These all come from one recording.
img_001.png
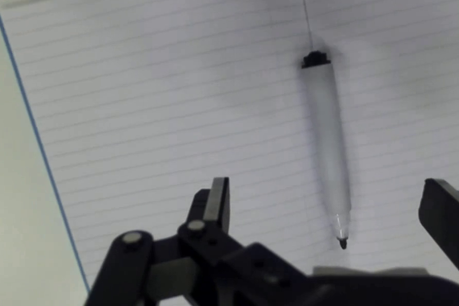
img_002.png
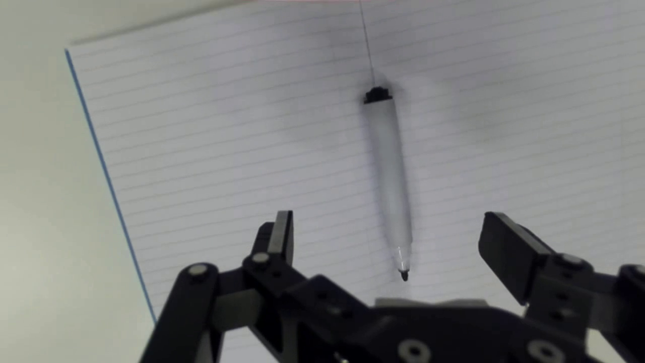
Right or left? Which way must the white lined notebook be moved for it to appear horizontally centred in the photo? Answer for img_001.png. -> right
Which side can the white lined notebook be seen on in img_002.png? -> left
